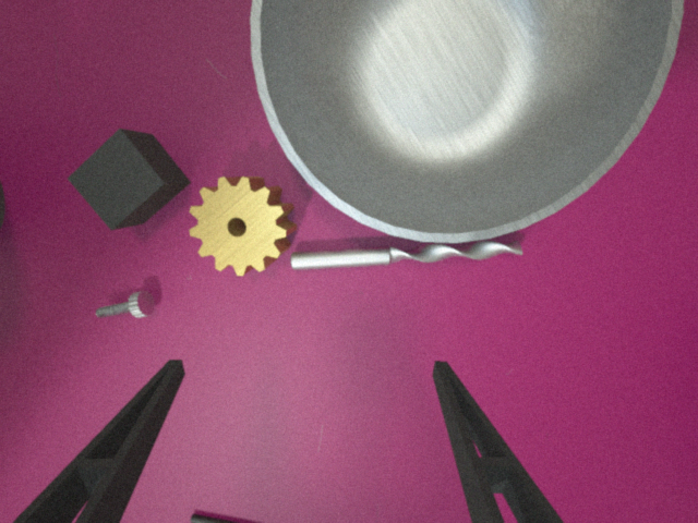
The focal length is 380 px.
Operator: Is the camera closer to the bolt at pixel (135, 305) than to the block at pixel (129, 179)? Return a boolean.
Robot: False
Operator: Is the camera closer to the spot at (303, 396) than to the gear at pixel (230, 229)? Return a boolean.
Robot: False
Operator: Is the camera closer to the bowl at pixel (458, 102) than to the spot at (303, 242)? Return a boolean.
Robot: True
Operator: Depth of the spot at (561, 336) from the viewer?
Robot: 167 mm.
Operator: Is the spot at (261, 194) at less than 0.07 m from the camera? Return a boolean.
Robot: False
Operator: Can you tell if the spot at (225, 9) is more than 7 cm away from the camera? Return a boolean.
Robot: True
